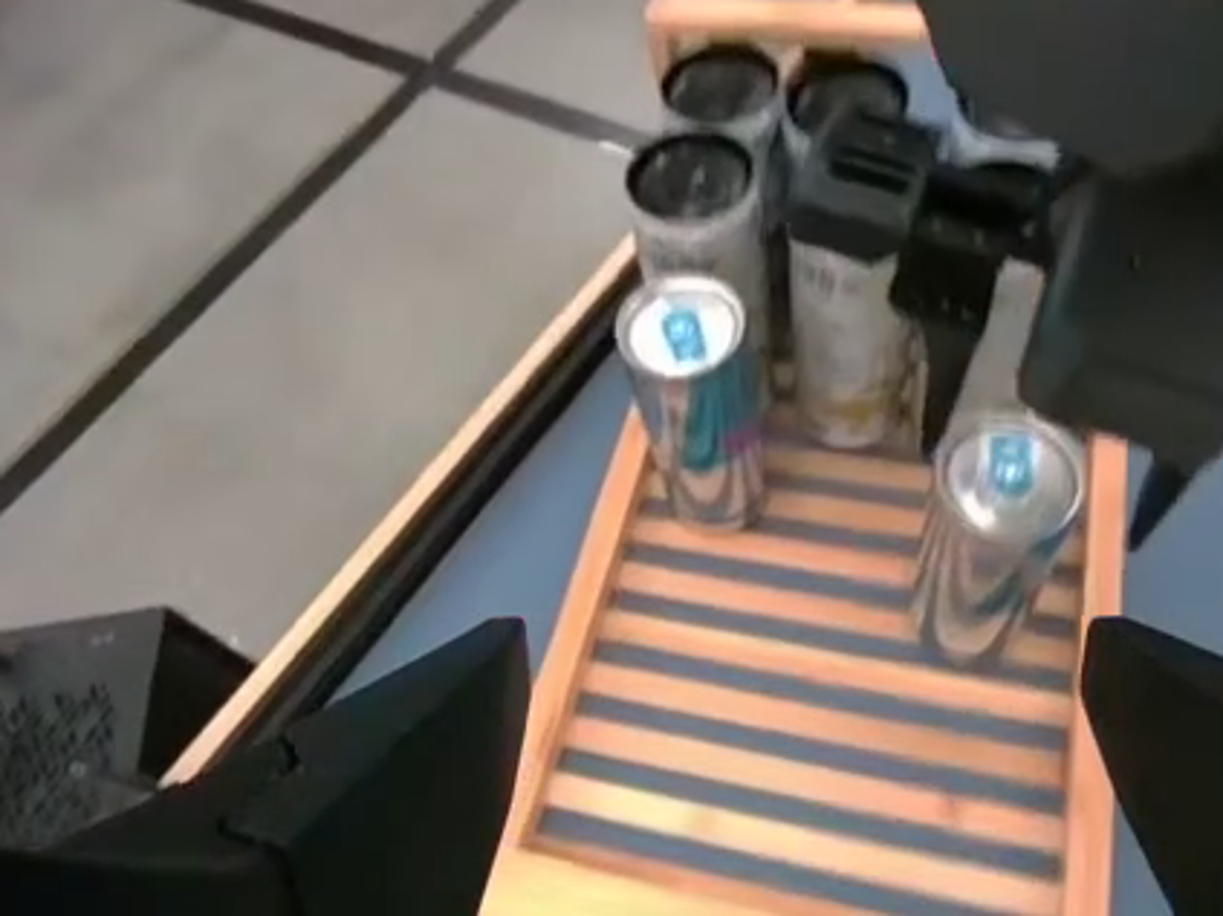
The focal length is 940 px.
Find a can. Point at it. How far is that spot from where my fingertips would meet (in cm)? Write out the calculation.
Where the fingertips would meet: pixel (806, 659), depth: about 11.0 cm
Can: pixel (689, 359), depth: about 37.0 cm
Ahead = object depth - fingertip depth = 37.0 - 11.0 = 26.0 cm
Right of the fingertips: about -2.2 cm
Down from the fingertips: about -7.3 cm
Straight-line distance = sqrt(ahead^2 + right^2 + down^2) = sqrt(26.0^2 + (-2.2)^2 + (-7.3)^2) = 27.1 cm
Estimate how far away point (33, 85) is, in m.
2.28
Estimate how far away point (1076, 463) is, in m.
0.33
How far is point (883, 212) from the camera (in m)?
0.24
